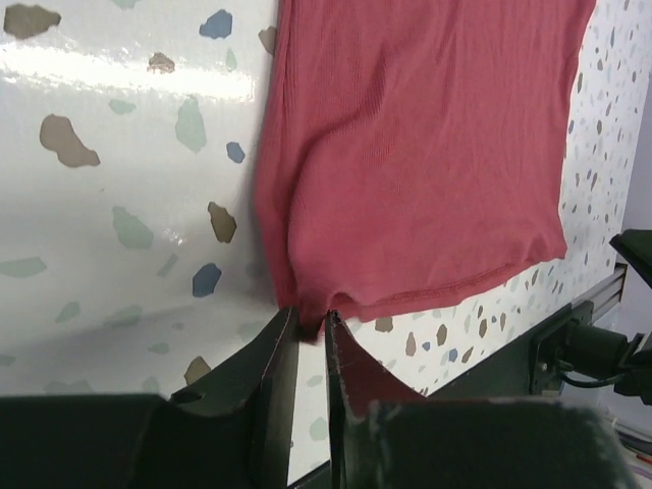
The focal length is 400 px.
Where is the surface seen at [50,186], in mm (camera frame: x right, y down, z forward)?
(-93, -20, 129)

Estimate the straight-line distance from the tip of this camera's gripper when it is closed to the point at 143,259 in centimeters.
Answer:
6.8

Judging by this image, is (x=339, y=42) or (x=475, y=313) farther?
(x=475, y=313)

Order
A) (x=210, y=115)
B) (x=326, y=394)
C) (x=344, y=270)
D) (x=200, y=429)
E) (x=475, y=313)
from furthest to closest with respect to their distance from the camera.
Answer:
1. (x=475, y=313)
2. (x=326, y=394)
3. (x=344, y=270)
4. (x=210, y=115)
5. (x=200, y=429)

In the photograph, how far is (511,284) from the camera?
39.1 centimetres

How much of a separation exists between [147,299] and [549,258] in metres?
0.389

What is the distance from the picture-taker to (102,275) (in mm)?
144

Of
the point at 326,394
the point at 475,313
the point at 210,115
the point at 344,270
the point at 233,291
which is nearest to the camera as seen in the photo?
the point at 210,115

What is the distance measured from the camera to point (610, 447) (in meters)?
0.031

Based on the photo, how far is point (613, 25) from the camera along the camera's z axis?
0.450 meters

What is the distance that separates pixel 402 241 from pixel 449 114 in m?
0.094

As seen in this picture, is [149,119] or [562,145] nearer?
[149,119]

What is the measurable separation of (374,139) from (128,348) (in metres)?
0.157

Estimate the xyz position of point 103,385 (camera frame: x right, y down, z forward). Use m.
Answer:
(-0.088, 0.053, 0.151)

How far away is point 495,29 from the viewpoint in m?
0.287

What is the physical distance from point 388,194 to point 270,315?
0.323 feet

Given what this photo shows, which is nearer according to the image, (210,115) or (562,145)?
(210,115)

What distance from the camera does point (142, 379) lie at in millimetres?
161

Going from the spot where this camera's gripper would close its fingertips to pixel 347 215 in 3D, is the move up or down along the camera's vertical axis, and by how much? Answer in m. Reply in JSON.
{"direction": "up", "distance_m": 0.042}

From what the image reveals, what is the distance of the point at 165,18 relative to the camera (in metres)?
0.142

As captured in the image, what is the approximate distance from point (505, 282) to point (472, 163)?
14.4 cm

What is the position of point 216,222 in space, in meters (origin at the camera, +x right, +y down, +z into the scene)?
(-0.050, -0.011, 0.170)

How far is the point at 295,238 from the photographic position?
18.5cm

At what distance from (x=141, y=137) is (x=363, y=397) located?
0.413 ft

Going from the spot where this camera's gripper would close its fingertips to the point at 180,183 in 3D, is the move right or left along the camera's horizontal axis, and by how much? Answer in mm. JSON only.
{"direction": "left", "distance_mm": 52}

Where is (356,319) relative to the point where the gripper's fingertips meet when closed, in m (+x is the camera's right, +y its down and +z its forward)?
(0.022, 0.019, 0.094)

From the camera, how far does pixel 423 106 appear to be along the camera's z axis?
24.5cm
